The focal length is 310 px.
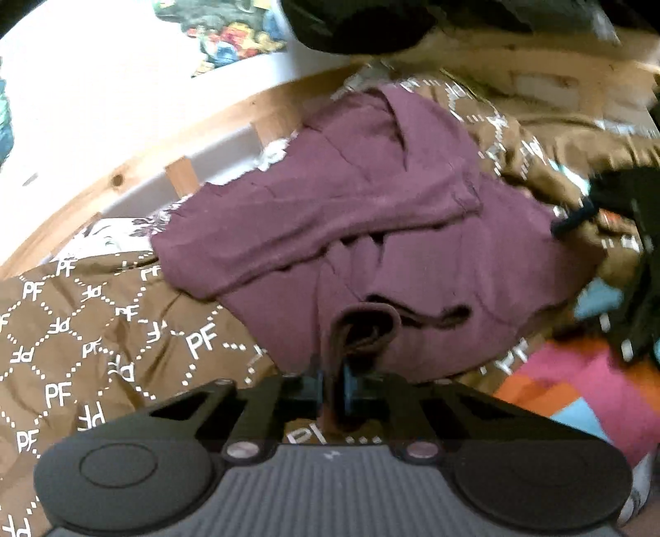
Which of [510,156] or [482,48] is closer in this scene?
[510,156]

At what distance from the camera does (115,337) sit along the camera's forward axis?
270 mm

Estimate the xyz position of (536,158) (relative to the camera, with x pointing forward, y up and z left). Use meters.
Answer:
(0.277, 0.153, -0.238)

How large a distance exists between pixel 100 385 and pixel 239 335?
15.1 centimetres

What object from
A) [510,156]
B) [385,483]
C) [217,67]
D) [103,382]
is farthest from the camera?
[217,67]

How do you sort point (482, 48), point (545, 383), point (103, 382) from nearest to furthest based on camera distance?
point (545, 383)
point (103, 382)
point (482, 48)

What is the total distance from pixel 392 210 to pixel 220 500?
0.30 meters

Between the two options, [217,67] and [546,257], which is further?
[217,67]

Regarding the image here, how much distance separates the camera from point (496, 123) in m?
0.34

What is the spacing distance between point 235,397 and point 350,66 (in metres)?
0.74

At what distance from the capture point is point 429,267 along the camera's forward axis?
26.2 cm

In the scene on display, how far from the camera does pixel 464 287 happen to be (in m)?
0.23

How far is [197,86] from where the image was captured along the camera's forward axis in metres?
0.47

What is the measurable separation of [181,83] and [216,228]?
1.263 ft

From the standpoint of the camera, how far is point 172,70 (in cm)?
42.5

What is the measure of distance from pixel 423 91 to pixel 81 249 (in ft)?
1.94

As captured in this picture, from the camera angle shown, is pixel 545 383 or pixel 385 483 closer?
pixel 385 483

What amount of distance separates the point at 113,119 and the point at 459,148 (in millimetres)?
592

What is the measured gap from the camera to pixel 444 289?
0.788 ft

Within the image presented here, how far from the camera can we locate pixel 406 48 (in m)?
0.39

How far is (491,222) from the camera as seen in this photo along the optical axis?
0.27m

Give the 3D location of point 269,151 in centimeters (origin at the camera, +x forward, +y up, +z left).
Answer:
(52.6, 25.7, 11.9)

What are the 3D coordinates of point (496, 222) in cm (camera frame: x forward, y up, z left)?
(27.0, 6.7, -16.3)
